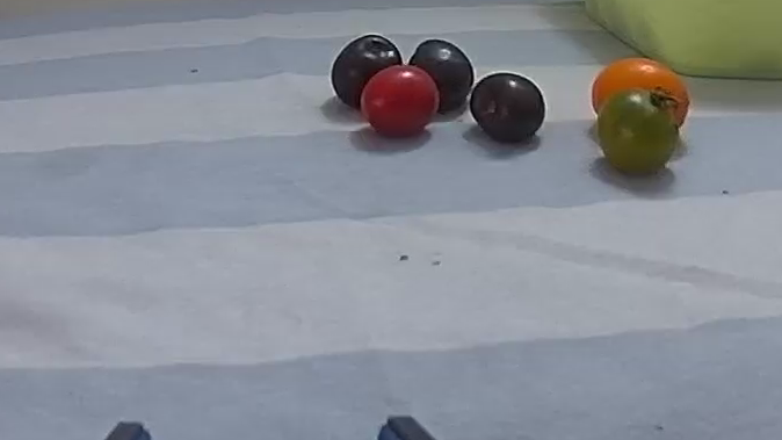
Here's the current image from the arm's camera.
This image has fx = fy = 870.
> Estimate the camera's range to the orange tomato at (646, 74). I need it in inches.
10.7 in
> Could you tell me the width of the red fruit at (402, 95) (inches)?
1.0 in
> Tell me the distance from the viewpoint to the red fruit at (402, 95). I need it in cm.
28.6 cm
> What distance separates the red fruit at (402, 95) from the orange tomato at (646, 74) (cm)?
8.5 cm
